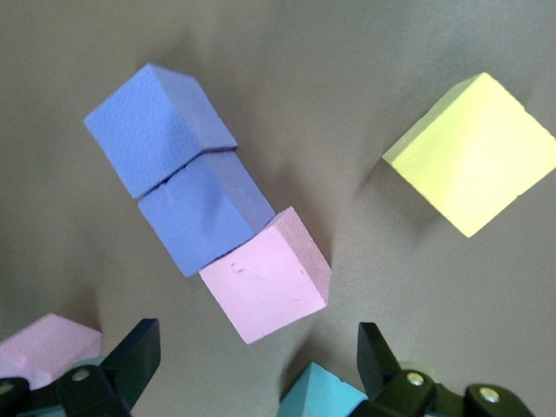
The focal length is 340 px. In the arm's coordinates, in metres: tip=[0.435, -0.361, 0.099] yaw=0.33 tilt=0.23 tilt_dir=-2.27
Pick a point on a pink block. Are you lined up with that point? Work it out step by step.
Pink block: pixel (269, 282)
Going straight down, the gripper lands at: (279, 295)
Gap right in the picture ≈ -0.006 m
Gap up in the picture ≈ 0.007 m
Picture right, in the arm's axes = (cos(yaw), sin(yaw)) = (cos(0.33), sin(0.33)) = (0.946, 0.324)
Picture up, in the arm's axes = (-sin(yaw), cos(yaw)) = (-0.324, 0.946)
Move = gap right · picture right + gap up · picture up = -0.006 · (0.946, 0.324) + 0.007 · (-0.324, 0.946) = (-0.008, 0.005) m
New position = tip + move = (0.435, -0.361) + (-0.008, 0.005) = (0.427, -0.356) m
Length of the move = √((-0.008)² + 0.005²) = 0.009 m
Lined up (within 0.02 m)? 0.009 < 0.02, so yes
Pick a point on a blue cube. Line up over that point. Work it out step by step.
Blue cube: pixel (159, 121)
Going straight down, the gripper lands at: (279, 295)
Gap right in the picture ≈ -0.070 m
Gap up in the picture ≈ 0.107 m
Picture right, in the arm's axes = (cos(yaw), sin(yaw)) = (cos(0.33), sin(0.33)) = (0.946, 0.324)
Picture up, in the arm's axes = (-sin(yaw), cos(yaw)) = (-0.324, 0.946)
Move = gap right · picture right + gap up · picture up = -0.070 · (0.946, 0.324) + 0.107 · (-0.324, 0.946) = (-0.101, 0.079) m
New position = tip + move = (0.435, -0.361) + (-0.101, 0.079) = (0.334, -0.282) m
Length of the move = √((-0.101)² + 0.079²) = 0.128 m
Lined up already (within 0.02 m)? 0.128 ≥ 0.02, so no
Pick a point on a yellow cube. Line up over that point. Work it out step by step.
Yellow cube: pixel (478, 151)
Going straight down, the gripper lands at: (279, 295)
Gap right in the picture ≈ 0.106 m
Gap up in the picture ≈ 0.087 m
Picture right, in the arm's axes = (cos(yaw), sin(yaw)) = (cos(0.33), sin(0.33)) = (0.946, 0.324)
Picture up, in the arm's axes = (-sin(yaw), cos(yaw)) = (-0.324, 0.946)
Move = gap right · picture right + gap up · picture up = 0.106 · (0.946, 0.324) + 0.087 · (-0.324, 0.946) = (0.072, 0.117) m
New position = tip + move = (0.435, -0.361) + (0.072, 0.117) = (0.507, -0.244) m
Length of the move = √(0.072² + 0.117²) = 0.137 m
Lined up already (within 0.02 m)? 0.137 ≥ 0.02, so no
